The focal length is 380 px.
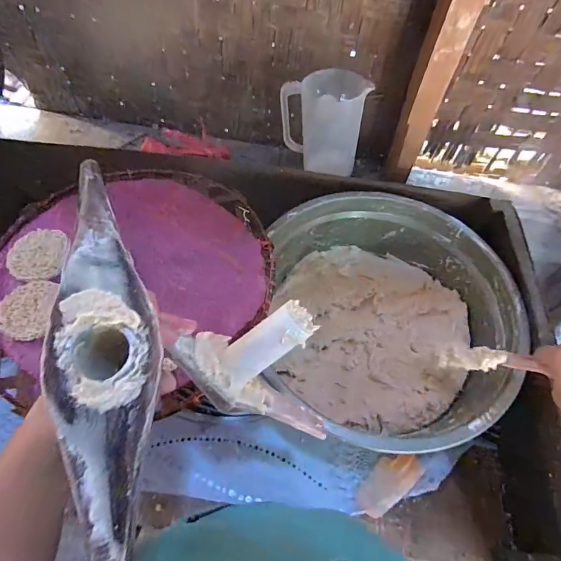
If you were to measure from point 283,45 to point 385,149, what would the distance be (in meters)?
0.273

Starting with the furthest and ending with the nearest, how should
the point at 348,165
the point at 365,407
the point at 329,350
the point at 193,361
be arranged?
the point at 348,165 > the point at 329,350 > the point at 365,407 > the point at 193,361

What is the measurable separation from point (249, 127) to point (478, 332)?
591mm

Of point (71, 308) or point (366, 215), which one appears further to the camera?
point (366, 215)

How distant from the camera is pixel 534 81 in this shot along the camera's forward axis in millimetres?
660

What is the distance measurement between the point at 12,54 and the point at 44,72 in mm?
56

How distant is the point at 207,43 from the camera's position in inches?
26.55

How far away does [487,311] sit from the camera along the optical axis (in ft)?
2.023

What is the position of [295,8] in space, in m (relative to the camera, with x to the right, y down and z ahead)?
(0.024, -0.425, 0.599)

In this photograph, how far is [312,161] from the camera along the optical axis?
752 mm

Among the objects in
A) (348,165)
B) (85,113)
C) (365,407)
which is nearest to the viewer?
(365,407)

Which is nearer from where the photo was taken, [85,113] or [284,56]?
[284,56]

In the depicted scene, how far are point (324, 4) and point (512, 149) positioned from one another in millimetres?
478

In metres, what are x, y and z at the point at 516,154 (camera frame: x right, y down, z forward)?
(0.485, -0.260, 0.789)

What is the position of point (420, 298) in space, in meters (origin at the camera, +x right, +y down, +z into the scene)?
(0.252, 0.032, 0.694)

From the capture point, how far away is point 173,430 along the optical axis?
601 mm

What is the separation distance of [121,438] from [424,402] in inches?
18.84

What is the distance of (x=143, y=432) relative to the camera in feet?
0.708

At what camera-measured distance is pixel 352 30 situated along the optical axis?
61.7 cm

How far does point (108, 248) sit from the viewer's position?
0.247m

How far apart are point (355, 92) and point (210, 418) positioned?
2.012ft

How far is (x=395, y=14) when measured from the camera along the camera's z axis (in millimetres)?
588

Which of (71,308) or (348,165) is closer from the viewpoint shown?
(71,308)
